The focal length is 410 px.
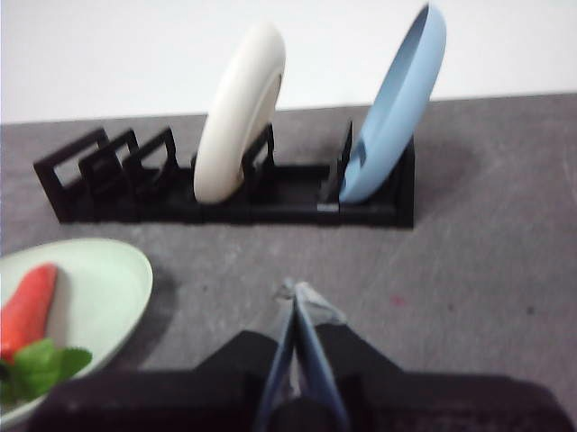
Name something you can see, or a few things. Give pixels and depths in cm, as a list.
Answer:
- plate [80, 296]: 36.4 cm
- rack [226, 198]: 43.0 cm

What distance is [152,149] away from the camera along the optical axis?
48.1cm

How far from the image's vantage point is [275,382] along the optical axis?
0.090 m

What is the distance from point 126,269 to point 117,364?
0.316 ft

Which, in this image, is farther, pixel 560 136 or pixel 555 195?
pixel 560 136

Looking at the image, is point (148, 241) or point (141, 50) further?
point (141, 50)

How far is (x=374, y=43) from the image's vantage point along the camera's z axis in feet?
2.376

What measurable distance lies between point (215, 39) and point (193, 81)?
97 millimetres

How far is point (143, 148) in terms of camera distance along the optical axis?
0.465 m

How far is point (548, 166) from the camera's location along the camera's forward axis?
18.56 inches

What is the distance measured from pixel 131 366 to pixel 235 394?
10.76 inches

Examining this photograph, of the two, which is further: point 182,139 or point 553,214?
point 182,139

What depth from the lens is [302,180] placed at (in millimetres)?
510

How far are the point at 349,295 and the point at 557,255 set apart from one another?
17.6 cm

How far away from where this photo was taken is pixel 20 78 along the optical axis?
0.884 meters

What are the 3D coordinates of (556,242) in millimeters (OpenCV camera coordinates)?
(224, 24, 351)

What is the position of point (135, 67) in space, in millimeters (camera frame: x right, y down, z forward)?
(-322, -299, 823)

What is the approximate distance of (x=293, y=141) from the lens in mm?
640
